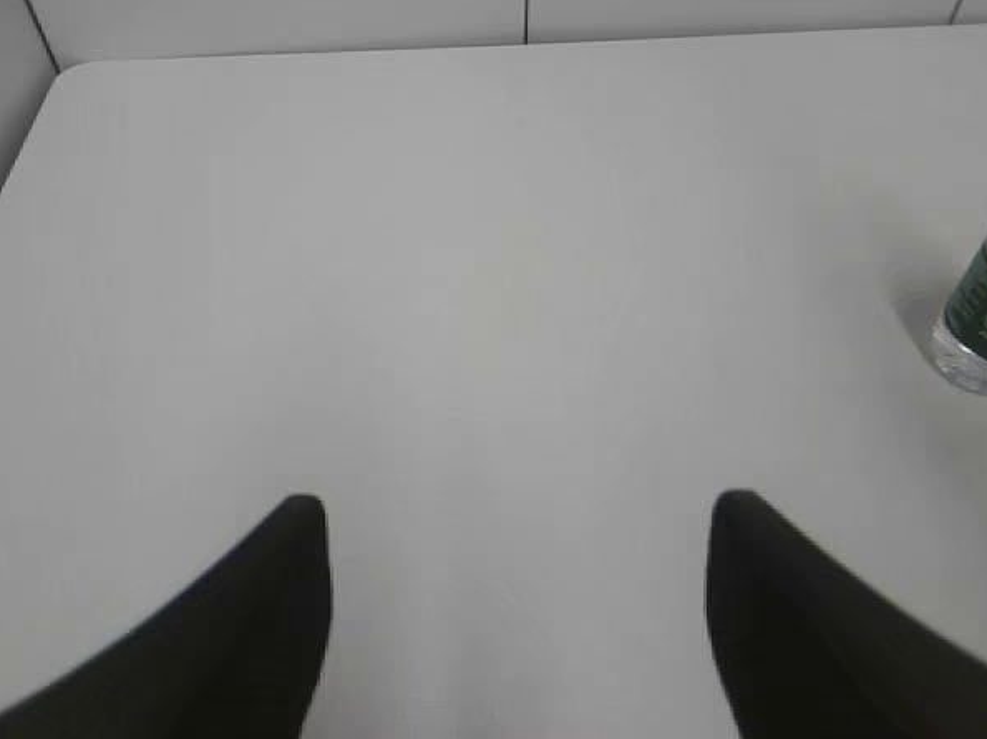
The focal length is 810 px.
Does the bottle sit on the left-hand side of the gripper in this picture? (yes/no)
no
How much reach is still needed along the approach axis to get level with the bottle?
Roughly 11.9 in ahead of the tips.
